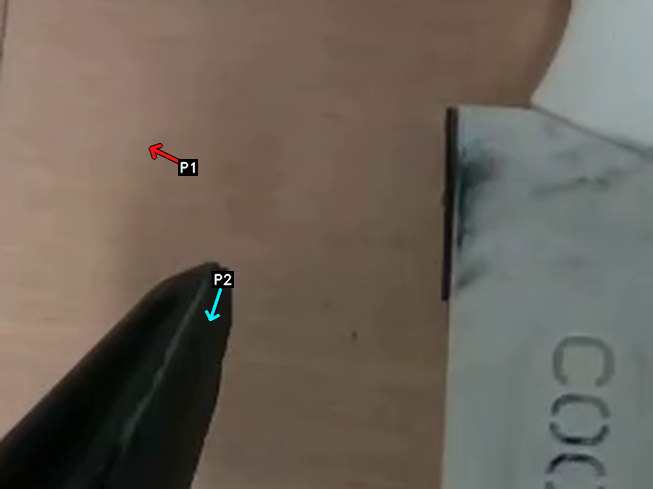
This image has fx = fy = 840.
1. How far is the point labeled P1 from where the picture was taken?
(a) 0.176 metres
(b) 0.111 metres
a
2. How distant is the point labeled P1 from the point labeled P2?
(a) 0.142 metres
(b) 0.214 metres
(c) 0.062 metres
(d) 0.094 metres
c
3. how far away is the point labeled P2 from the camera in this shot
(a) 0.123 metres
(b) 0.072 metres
a
